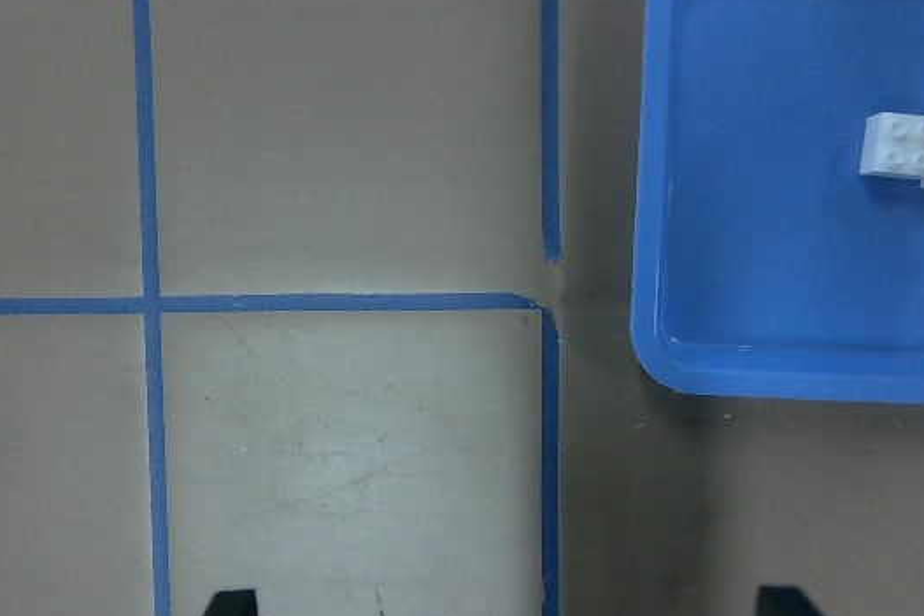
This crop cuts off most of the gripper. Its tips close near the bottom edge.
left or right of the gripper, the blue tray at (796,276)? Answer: right
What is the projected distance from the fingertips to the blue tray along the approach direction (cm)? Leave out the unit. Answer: 31.7
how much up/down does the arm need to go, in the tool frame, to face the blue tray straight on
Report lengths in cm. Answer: 3.9 up
